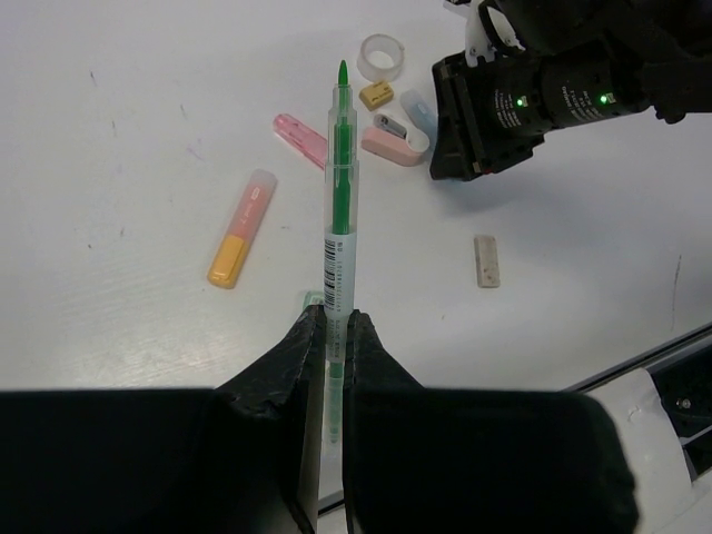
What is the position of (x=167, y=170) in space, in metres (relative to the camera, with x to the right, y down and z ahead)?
(-0.175, -0.093, 0.404)

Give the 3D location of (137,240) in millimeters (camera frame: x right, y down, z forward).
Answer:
(-192, -27, 382)

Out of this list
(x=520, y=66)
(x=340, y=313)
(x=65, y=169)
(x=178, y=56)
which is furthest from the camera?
(x=178, y=56)

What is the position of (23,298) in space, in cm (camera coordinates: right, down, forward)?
(-26.9, 2.2, 35.0)

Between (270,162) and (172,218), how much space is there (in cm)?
10.7

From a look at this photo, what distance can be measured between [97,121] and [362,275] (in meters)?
0.28

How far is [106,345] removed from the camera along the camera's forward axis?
0.36m

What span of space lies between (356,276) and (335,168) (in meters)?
0.30

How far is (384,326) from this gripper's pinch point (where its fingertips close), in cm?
27.1

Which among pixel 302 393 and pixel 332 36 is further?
pixel 332 36

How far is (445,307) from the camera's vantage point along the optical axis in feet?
1.43

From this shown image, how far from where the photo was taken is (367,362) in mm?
96

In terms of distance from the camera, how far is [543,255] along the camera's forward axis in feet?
1.57

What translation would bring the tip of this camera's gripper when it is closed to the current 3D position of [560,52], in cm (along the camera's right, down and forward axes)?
(12.9, -14.8, 11.2)

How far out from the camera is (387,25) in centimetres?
50.8

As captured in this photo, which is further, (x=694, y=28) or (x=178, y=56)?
(x=178, y=56)

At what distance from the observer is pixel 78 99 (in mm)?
401

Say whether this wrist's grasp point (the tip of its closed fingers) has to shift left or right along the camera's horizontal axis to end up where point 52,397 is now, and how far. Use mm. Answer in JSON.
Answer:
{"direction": "left", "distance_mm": 18}

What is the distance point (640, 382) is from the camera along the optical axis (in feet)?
1.50

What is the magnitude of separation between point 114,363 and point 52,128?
22.0 centimetres

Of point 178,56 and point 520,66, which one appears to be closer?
point 520,66

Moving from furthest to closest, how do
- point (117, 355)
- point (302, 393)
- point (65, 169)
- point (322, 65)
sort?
1. point (322, 65)
2. point (65, 169)
3. point (117, 355)
4. point (302, 393)

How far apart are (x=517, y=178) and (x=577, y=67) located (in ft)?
0.80

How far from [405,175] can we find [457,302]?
0.471 feet

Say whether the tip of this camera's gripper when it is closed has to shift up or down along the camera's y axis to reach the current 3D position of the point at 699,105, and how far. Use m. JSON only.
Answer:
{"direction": "up", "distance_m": 0.103}

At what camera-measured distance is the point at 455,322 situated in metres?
0.43

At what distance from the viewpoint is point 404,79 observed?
0.49 m
